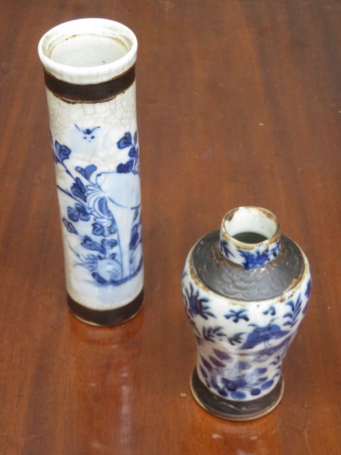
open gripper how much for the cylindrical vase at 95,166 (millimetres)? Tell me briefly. The cylindrical vase at 95,166 is approximately 50mm in width.
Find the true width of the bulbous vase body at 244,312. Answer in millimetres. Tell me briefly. The width of the bulbous vase body at 244,312 is 67mm.
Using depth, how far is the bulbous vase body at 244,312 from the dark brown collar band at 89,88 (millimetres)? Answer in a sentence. distance from the bulbous vase body at 244,312 to the dark brown collar band at 89,88 is roughly 158mm
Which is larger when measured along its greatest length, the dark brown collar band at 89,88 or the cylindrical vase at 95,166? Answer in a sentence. When sizing up the dark brown collar band at 89,88 and the cylindrical vase at 95,166, the larger one is the cylindrical vase.
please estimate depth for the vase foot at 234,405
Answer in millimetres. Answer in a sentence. Measured from the camera, the vase foot at 234,405 is 835mm away.
